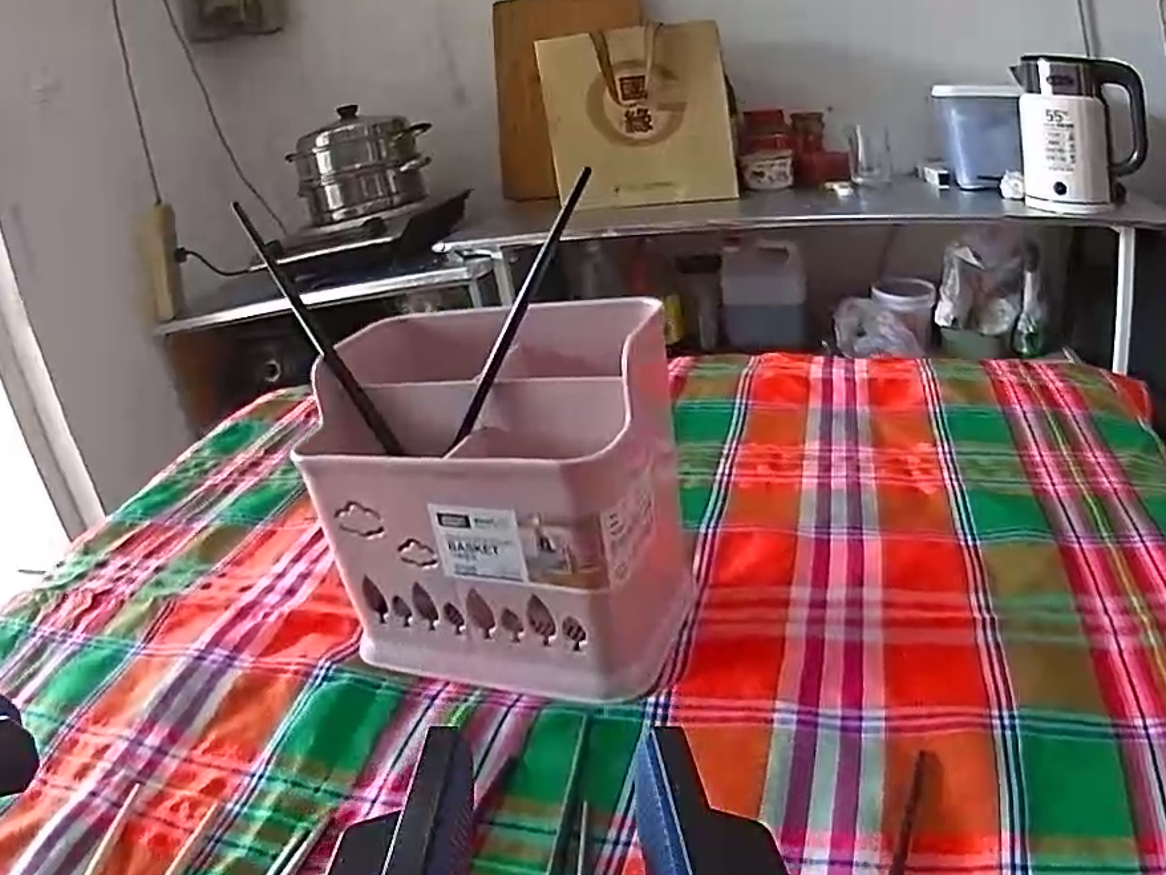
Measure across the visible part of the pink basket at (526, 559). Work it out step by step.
Physical span ≈ 17.4 cm
Edge pixels: (472, 310), (510, 689)
Apparent span = sqrt((510 - 472)^2 + (689 - 310)^2) = 381 px
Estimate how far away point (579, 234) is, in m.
1.185
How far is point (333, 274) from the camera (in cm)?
135.9
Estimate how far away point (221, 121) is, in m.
1.549
